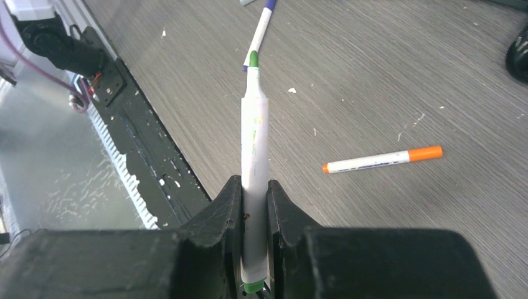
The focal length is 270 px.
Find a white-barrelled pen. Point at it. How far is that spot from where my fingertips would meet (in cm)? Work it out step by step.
Where the fingertips would meet: pixel (255, 185), depth ≈ 14.9 cm
White-barrelled pen: pixel (254, 131), depth ≈ 11.6 cm
Ahead = object depth - fingertip depth = 11.6 - 14.9 = -3.3 cm
Right of the fingertips ≈ 0.0 cm
Down from the fingertips ≈ -2.7 cm
Straight-line distance = √(ahead² + right² + down²) = √((-3.3)² + 0.0² + (-2.7)²) = 4.3 cm
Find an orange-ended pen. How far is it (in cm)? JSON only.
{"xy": [381, 159], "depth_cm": 29.3}
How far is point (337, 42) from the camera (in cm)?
33.8
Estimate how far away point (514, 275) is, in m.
0.243
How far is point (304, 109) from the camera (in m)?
0.348
